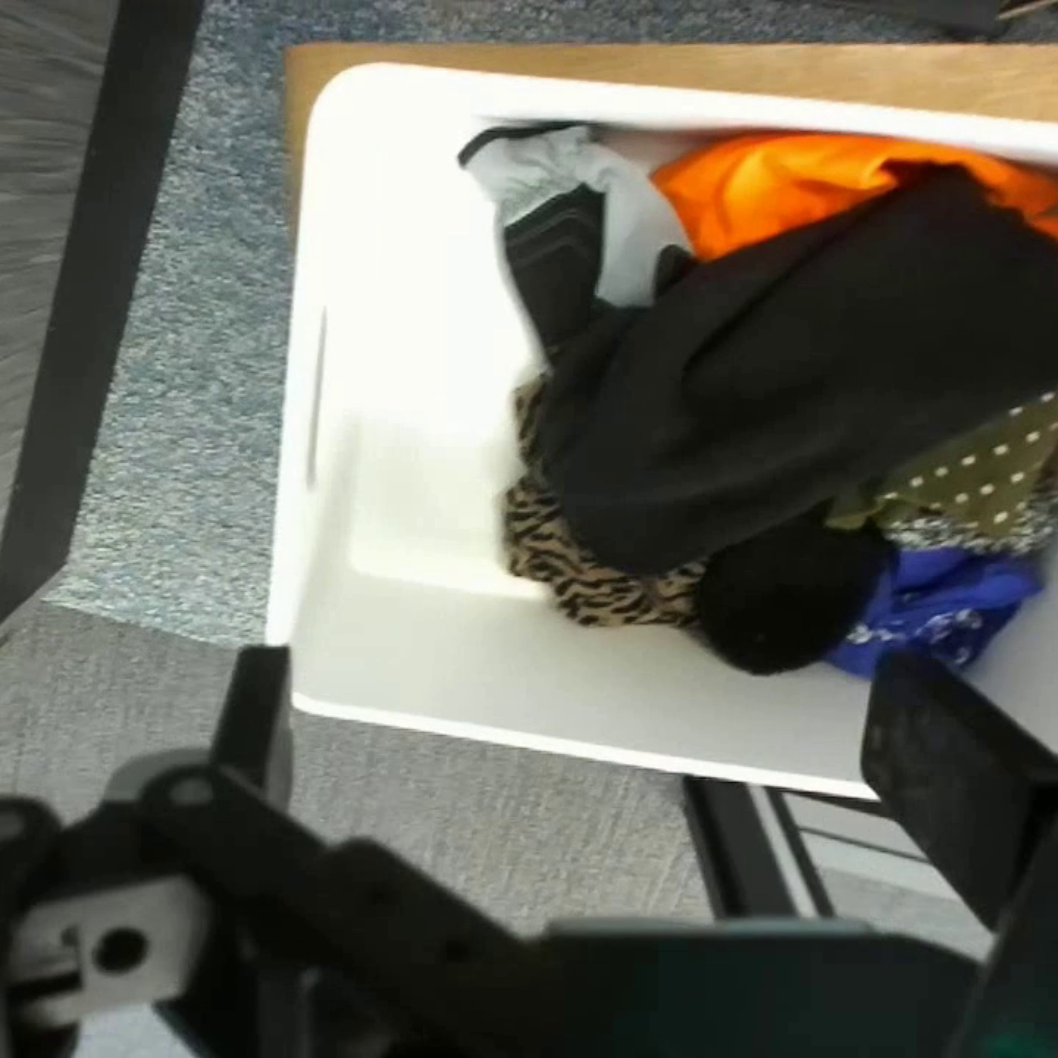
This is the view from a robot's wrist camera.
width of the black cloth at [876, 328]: 12 centimetres
